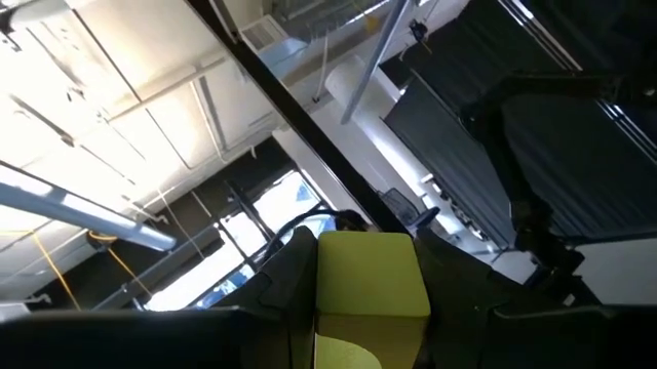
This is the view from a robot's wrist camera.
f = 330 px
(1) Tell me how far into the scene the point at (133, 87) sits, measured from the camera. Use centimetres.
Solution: about 268.7 cm
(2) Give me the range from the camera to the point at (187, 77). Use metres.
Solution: about 2.983 m
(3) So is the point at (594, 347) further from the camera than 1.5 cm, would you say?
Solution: yep
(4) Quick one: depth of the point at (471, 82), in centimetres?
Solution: about 216.6 cm
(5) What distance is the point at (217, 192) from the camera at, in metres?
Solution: about 4.648 m
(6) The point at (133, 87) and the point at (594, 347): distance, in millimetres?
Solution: about 3226 mm
